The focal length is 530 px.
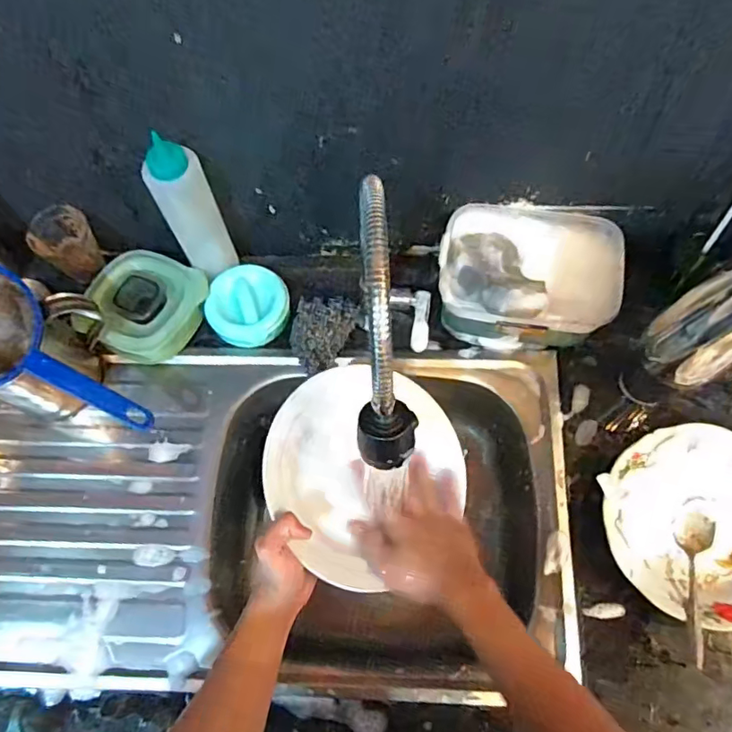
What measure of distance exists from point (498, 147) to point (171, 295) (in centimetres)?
41.5

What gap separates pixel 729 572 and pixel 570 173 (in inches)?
18.17

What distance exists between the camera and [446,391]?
738mm

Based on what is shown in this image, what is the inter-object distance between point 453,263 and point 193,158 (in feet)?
0.980

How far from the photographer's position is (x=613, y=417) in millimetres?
662

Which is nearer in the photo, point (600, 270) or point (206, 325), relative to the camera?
point (600, 270)

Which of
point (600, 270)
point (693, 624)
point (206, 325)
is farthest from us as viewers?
point (206, 325)

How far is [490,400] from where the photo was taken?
0.718m

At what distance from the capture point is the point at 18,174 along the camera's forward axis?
0.639m

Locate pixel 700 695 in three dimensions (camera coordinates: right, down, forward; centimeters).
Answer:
(34.2, 33.8, 50.0)

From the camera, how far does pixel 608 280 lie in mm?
619

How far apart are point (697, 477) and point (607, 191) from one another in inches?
12.92

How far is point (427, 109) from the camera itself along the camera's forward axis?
608 mm

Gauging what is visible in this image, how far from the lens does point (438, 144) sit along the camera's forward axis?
0.626 metres

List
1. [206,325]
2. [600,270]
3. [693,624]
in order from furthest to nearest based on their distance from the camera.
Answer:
1. [206,325]
2. [600,270]
3. [693,624]

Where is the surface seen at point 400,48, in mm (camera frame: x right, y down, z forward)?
(34, -301, 573)

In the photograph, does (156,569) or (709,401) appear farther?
(709,401)

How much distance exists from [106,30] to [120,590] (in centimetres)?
53.7

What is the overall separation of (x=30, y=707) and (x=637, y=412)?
759 millimetres

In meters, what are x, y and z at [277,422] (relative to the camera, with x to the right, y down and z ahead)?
(-0.083, 0.056, 0.492)

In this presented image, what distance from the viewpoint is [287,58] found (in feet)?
1.834

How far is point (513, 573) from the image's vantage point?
0.654m

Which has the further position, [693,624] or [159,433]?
[159,433]
